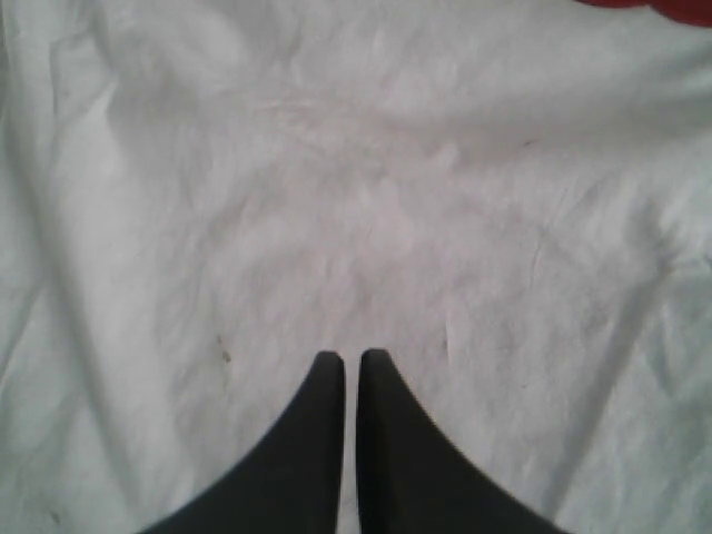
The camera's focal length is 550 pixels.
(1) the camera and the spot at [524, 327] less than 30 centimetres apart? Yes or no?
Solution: Yes.
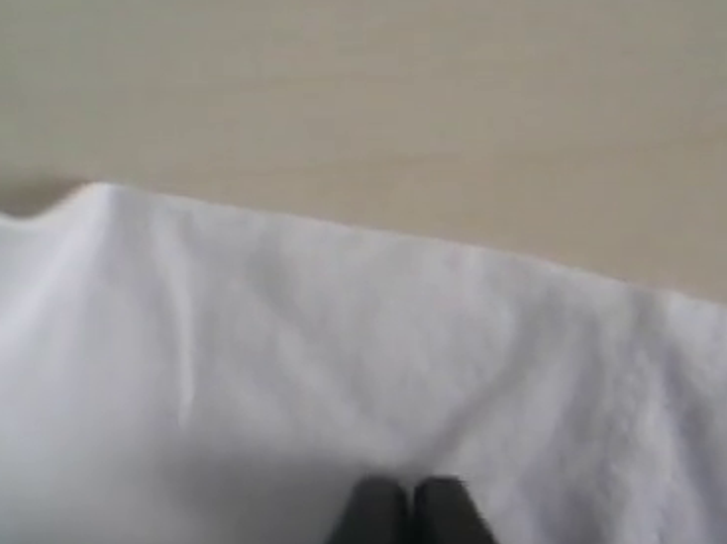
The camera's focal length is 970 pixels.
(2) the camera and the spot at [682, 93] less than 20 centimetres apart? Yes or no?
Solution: Yes.
